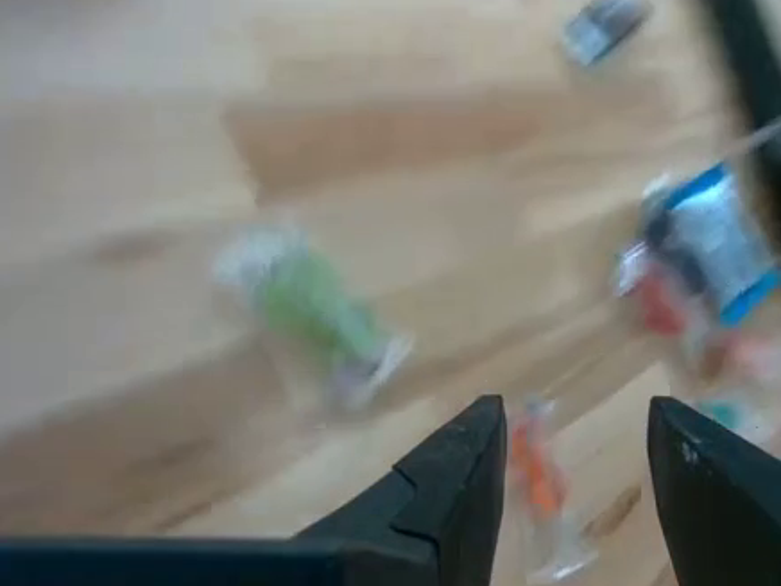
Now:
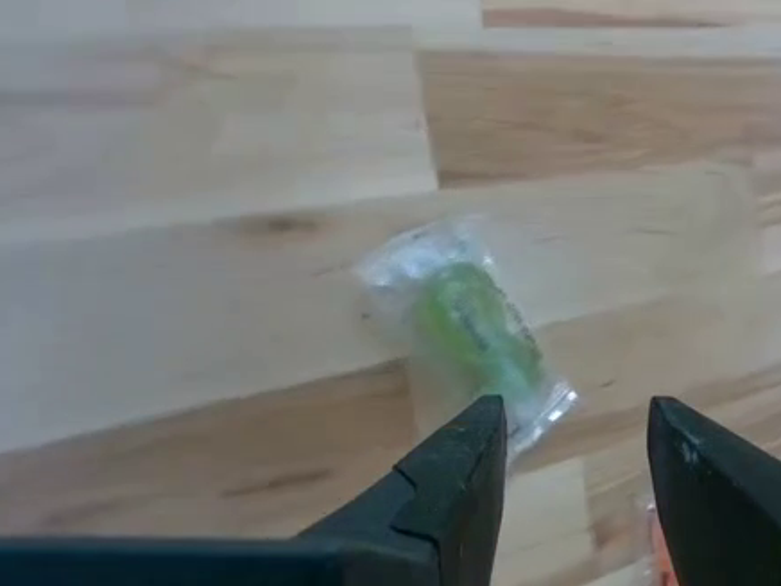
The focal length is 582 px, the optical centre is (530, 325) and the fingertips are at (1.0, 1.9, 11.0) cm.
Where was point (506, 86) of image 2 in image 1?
[296, 120]
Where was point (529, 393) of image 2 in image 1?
[371, 349]
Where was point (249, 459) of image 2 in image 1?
[139, 437]
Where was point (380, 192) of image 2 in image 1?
[212, 206]
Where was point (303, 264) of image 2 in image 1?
[158, 271]
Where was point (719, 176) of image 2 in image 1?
[480, 170]
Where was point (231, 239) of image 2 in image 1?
[91, 259]
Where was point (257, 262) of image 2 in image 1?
[117, 272]
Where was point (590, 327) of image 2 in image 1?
[408, 292]
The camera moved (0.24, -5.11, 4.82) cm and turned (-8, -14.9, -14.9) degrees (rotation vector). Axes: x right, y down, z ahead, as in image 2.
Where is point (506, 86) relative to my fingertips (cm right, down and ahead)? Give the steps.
In image 1: (296, 120)
Lens distortion: small
Corrected for the turn = (296, 120) rotated by (8, 14.9, 14.9) degrees = (518, 3)
Shift in y = 3 - 86 = -83 px
Pixels from centre = 3 - 325 = -322 px
Depth = (focal length * move down - pixels from centre * move ahead) / shift = (582 * (-5.11) - (-322) * 4.82) / (-83) = (-2974.02 - (-1552.04)) / (-83) = -1421.98 / (-83) = 17.1 cm
Right of the camera = (x - centre x) * depth / focal length = (506 - 530) * 17.1 / 582 = -0.7 cm
Down from the camera = (y - centre y) * depth / focal length = (86 - 325) * 17.1 / 582 = -7.0 cm
From the fingertips = (right, down, depth) - fingertips = (-0.7, -7.0, 17.1) - (1.0, 1.9, 11.0) = (-1.7, -8.9, 6.1) cm
Between the fingers? no
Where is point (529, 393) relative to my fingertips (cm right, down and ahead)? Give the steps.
In image 1: (371, 349)
Lens distortion: small
Corrected for the turn = (371, 349) rotated by (8, 14.9, 14.9) degrees = (534, 247)
Shift in y = 247 - 393 = -146 px
Pixels from centre = 247 - 325 = -78 px
Depth = (focal length * move down - pixels from centre * move ahead) / shift = (582 * (-5.11) - (-78) * 4.82) / (-146) = (-2974.02 - (-375.96)) / (-146) = -2598.06 / (-146) = 17.8 cm
Right of the camera = (x - centre x) * depth / focal length = (529 - 530) * 17.8 / 582 = 0.0 cm
Down from the camera = (y - centre y) * depth / focal length = (393 - 325) * 17.8 / 582 = 2.1 cm
From the fingertips = (right, down, depth) - fingertips = (0.0, 2.1, 17.8) - (1.0, 1.9, 11.0) = (-1.0, 0.2, 6.8) cm
Between the fingers? no
